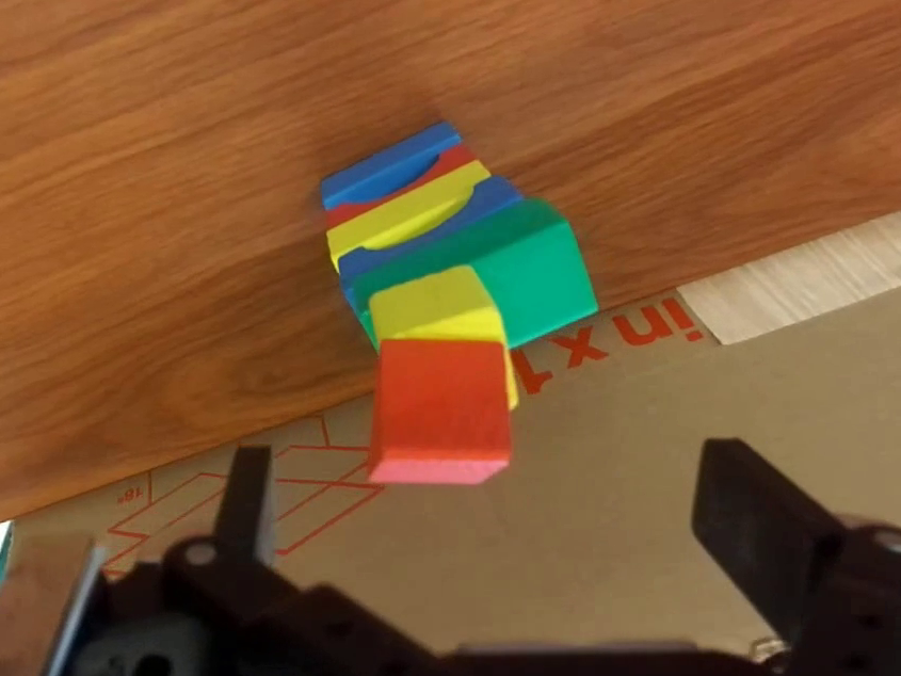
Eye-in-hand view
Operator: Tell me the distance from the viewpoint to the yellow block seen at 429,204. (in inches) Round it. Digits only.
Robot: 11
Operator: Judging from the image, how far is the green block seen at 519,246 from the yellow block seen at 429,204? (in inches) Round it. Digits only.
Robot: 3
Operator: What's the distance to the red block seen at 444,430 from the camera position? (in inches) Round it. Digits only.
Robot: 7
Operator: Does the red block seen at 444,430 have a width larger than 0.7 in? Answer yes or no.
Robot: Yes
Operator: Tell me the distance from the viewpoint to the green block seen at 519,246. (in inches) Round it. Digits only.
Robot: 8
